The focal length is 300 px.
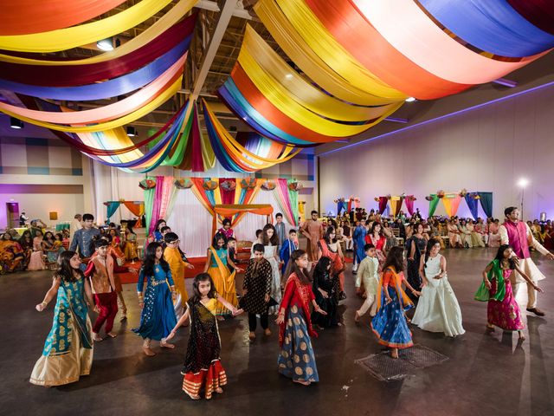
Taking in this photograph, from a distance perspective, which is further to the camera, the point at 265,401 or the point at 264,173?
the point at 264,173

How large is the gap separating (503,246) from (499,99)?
10486 millimetres

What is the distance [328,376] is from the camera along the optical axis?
8.96ft

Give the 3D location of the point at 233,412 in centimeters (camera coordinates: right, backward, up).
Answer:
(-33, -229, -156)

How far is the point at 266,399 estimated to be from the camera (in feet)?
7.97

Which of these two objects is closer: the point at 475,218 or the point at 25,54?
the point at 25,54

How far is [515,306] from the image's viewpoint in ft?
11.4

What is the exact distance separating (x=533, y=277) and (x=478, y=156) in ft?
31.6

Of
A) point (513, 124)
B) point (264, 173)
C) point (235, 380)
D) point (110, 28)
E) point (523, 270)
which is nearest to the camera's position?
point (235, 380)

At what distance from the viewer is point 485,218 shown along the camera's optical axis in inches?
468

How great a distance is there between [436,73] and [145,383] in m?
4.05

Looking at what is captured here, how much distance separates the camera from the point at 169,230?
5367mm

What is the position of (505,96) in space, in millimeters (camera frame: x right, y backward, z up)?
(8350, -10922, 4057)

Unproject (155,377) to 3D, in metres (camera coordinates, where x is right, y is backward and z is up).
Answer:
(-1.13, -2.79, -1.57)

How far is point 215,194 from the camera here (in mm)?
8664

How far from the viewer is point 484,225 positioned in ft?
36.3

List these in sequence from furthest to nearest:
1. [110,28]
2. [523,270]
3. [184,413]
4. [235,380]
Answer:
[523,270]
[110,28]
[235,380]
[184,413]

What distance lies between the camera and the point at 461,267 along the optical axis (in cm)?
743

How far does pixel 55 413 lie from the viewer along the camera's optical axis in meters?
2.31

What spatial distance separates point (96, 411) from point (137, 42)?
374 centimetres

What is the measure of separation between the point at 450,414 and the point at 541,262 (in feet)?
25.6

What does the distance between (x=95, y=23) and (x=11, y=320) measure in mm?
4236

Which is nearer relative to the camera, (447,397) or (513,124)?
(447,397)
